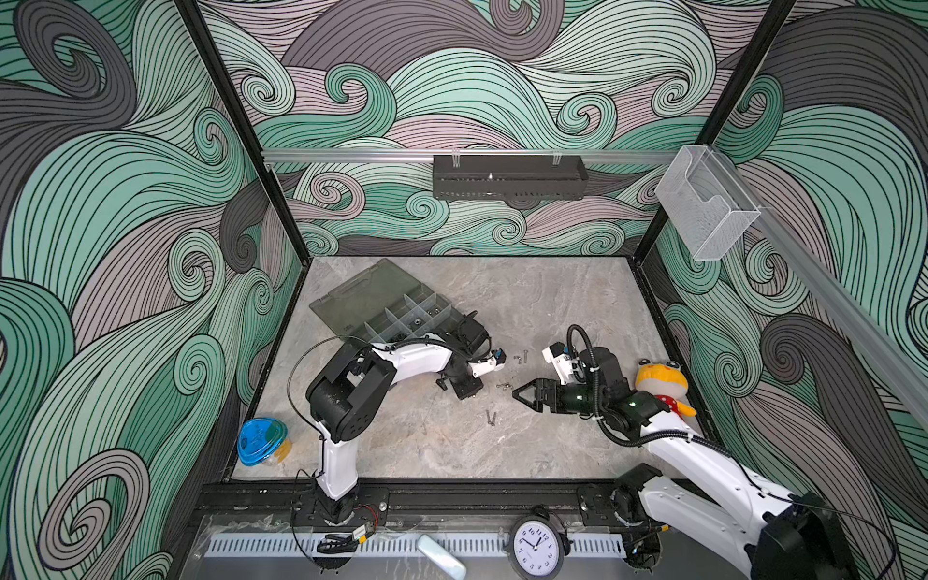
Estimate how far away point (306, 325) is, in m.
1.061
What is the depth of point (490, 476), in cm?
79.5
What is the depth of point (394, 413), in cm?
88.7
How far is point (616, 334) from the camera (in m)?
1.036
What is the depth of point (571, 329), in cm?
70.9
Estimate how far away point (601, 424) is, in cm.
62.0
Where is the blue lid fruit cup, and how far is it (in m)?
(262, 441), 0.742 m
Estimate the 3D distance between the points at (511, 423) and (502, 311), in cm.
34.1
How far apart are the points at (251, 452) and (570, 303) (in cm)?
91.8
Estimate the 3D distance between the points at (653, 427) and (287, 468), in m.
0.762
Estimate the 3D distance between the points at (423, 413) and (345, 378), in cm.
40.3
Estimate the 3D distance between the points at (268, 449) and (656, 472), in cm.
76.9
